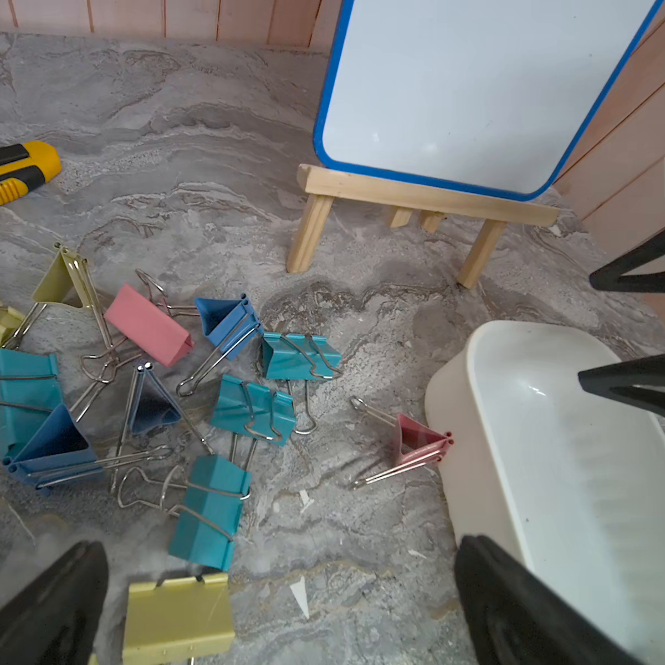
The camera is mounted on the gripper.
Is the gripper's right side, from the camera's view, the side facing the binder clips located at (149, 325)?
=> no
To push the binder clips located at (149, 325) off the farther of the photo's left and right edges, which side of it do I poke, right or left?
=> left
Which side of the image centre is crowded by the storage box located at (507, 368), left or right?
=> right
